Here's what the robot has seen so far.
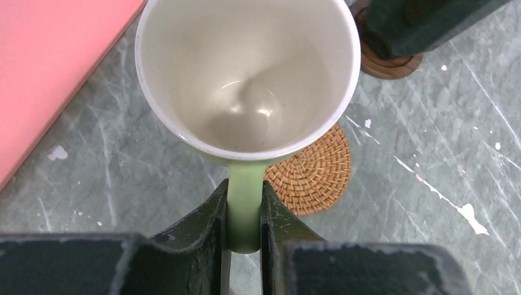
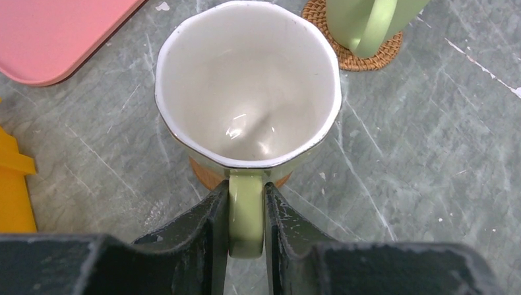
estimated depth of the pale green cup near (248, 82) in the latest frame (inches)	6.6
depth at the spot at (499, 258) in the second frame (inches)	8.8
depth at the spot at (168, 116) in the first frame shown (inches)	4.0
